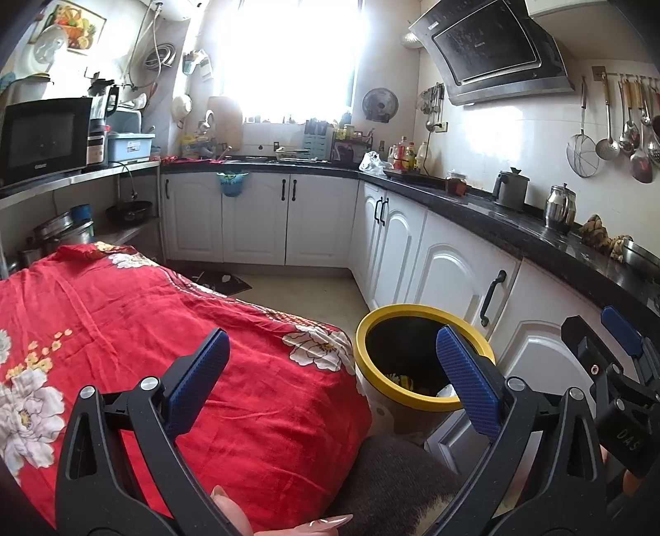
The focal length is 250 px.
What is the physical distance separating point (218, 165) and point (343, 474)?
1521 mm

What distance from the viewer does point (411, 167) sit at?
161.1 centimetres

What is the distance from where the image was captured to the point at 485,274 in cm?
46.9

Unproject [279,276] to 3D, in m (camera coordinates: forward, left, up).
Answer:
(1.671, 0.334, -0.093)

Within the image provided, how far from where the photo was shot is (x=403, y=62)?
1626 mm

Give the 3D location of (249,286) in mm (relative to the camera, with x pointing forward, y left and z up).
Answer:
(1528, 501, -147)

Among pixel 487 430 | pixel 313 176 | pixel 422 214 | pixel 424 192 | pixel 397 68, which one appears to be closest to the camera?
pixel 487 430

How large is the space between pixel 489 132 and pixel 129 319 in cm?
155.7

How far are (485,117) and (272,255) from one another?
1537mm

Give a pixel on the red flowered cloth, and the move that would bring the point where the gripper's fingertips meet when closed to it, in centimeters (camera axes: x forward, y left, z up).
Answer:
(165, 330), offset (15.5, 22.4, -5.7)

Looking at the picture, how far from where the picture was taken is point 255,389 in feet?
0.77

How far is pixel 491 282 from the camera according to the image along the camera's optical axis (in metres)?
0.45

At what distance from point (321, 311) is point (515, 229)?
1.13 metres

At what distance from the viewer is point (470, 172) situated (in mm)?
1233

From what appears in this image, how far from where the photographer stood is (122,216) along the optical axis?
1050 mm

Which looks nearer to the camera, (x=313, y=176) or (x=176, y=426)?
(x=176, y=426)

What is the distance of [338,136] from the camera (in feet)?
5.84

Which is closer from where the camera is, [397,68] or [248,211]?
[248,211]

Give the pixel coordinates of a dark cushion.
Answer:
(392, 487)

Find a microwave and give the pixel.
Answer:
[41, 140]
